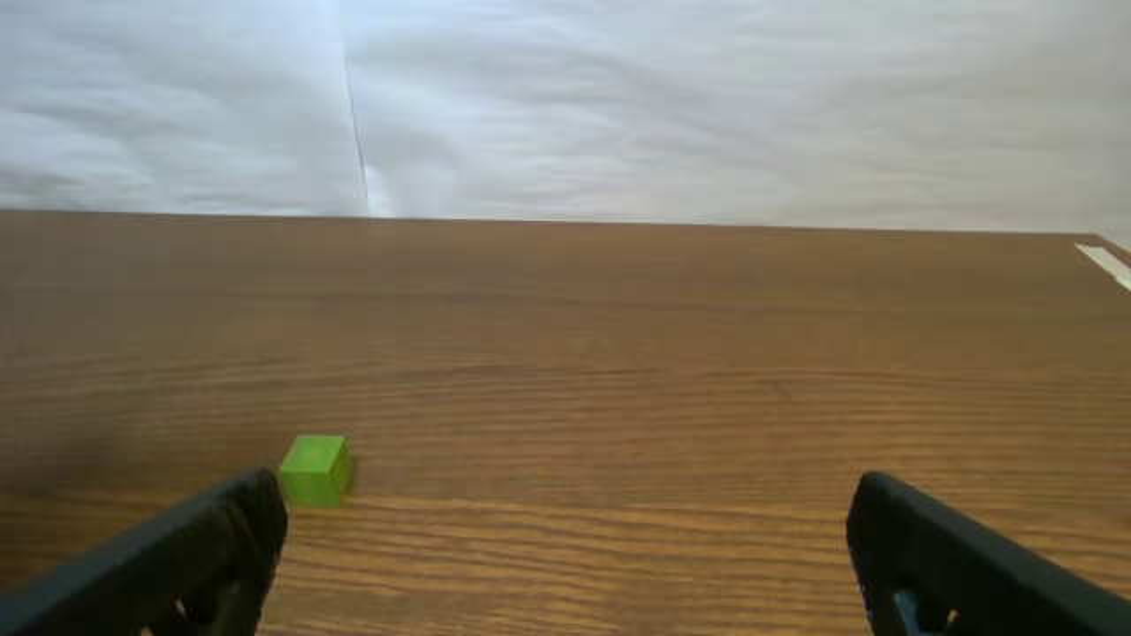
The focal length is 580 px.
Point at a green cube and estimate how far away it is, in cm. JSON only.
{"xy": [315, 470], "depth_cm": 30.2}
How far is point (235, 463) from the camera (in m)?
0.337
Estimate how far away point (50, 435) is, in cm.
35.3
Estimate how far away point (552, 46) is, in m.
0.548
